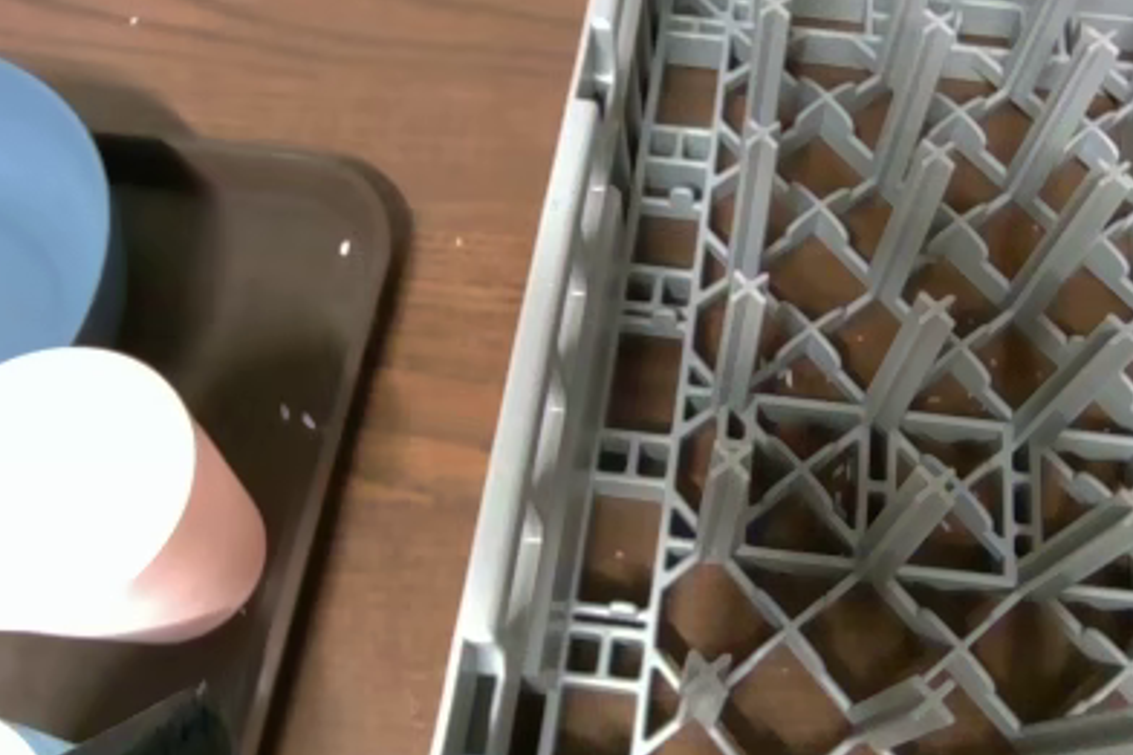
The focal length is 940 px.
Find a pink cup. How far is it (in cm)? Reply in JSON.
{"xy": [73, 527], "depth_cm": 23.5}
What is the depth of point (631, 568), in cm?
31.6
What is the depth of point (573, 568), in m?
0.300
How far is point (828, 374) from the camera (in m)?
0.337
